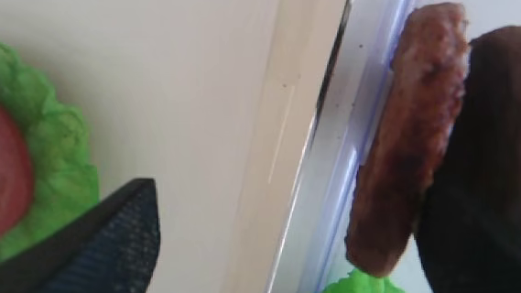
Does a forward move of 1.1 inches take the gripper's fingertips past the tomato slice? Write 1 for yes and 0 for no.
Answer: 0
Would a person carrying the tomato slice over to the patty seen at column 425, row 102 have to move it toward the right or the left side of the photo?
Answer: right
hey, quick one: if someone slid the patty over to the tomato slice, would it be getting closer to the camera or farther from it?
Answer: farther
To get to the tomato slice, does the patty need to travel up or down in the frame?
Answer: down
